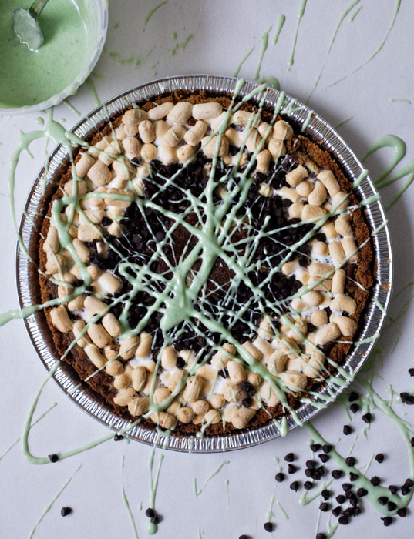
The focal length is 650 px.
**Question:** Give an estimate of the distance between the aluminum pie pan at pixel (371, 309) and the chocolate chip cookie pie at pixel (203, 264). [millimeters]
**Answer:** 108

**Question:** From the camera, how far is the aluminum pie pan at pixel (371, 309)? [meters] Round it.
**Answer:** 0.41

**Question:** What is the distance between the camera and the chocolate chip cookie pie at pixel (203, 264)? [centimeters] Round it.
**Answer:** 40

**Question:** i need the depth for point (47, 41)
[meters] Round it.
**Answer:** 0.41

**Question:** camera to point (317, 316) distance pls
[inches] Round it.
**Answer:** 16

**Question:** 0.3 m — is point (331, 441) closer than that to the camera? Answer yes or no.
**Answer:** No

